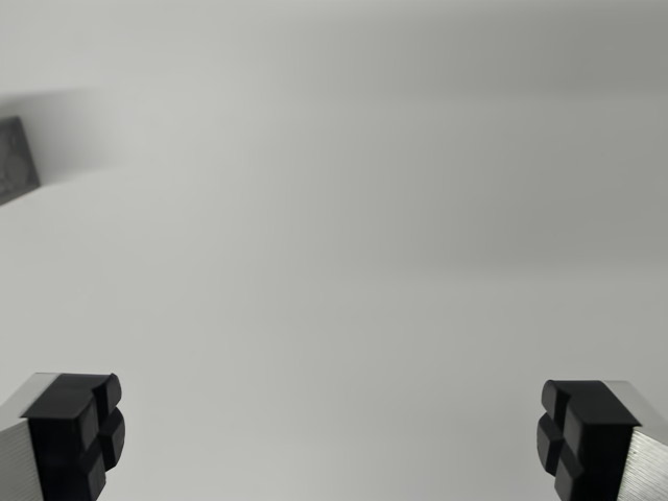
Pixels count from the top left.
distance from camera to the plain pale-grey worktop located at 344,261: 42 cm
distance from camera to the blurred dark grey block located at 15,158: 37 cm
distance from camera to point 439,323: 43 cm
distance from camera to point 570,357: 45 cm
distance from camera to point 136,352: 44 cm
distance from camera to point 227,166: 39 cm
